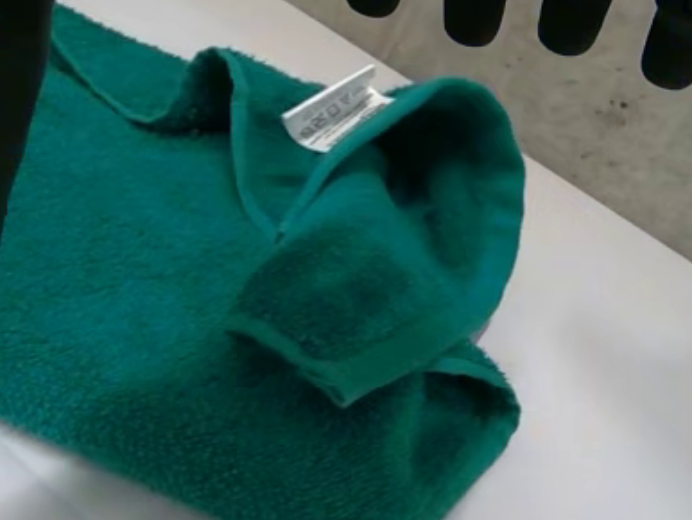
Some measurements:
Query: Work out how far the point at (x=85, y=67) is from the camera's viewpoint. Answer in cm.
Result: 33.3 centimeters.
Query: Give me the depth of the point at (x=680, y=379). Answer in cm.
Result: 37.7 centimeters.
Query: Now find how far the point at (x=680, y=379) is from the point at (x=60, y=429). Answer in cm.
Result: 32.0 centimeters.
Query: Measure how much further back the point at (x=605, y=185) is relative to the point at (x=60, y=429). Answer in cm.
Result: 43.0 centimeters.
